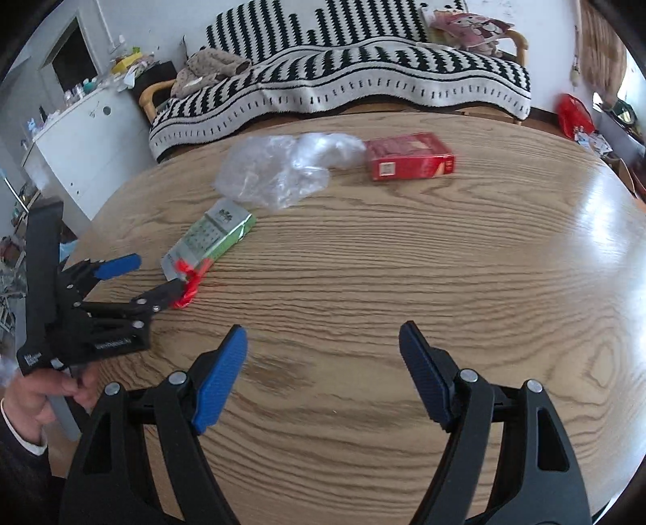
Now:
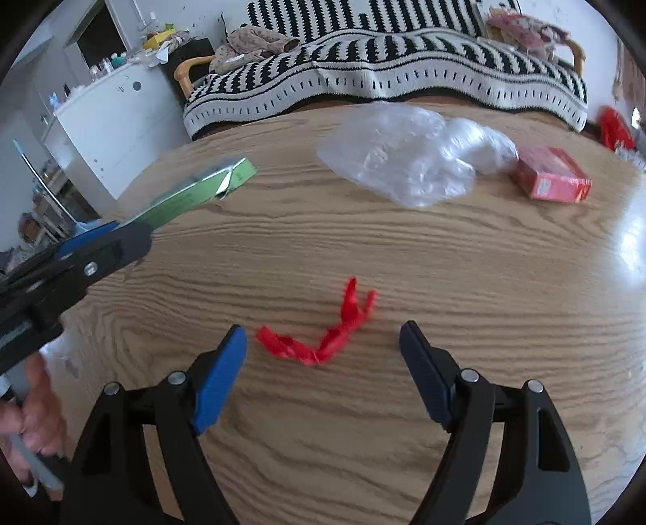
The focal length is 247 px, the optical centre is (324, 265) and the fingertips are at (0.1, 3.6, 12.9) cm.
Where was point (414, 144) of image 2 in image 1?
[274, 163]
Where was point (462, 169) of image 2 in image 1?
[313, 172]
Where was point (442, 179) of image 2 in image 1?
[299, 183]
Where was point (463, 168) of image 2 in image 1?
[313, 171]
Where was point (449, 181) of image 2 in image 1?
[304, 184]
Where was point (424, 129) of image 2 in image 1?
[280, 150]
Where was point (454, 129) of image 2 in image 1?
[302, 144]
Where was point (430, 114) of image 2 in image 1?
[281, 138]
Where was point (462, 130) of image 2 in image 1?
[307, 143]
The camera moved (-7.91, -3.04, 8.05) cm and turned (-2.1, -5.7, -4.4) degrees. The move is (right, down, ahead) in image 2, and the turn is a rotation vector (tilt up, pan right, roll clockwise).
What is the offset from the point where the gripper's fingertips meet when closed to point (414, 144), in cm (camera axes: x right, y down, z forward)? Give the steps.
Same point in image 1: (274, 163)
Lens distortion: too large to triangulate
Estimated depth ≈ 14.5 cm
Right of the camera ≈ 6.1 cm
Down from the camera ≈ -8.2 cm
Offset = (right, down, depth) - fingertips = (6.1, -8.2, 14.5) - (0.1, 3.6, 12.9) = (6.0, -11.8, 1.6) cm
Between the fingers? no
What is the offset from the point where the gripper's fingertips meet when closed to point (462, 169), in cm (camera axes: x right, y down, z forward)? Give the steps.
Same point in image 1: (313, 172)
Lens distortion: too large to triangulate
Estimated depth ≈ 14.1 cm
Right of the camera ≈ 9.4 cm
Down from the camera ≈ -6.6 cm
Offset = (right, down, depth) - fingertips = (9.4, -6.6, 14.1) - (0.1, 3.6, 12.9) = (9.3, -10.2, 1.2) cm
Between the fingers? no
